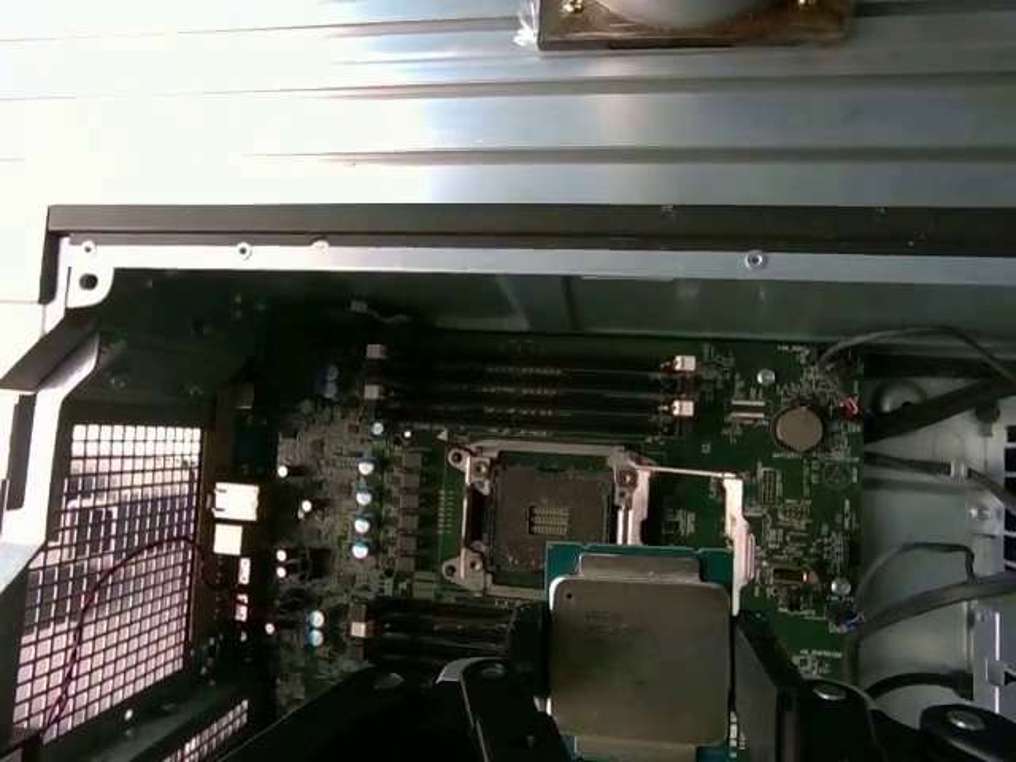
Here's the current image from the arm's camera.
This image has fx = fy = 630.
What's the grasp width for the coin battery at (796, 426)? Give it in millimeters.
Answer: 20 mm
The cpu at (640, 643) is how far from the camera? Give it in millimeters.
Answer: 148 mm
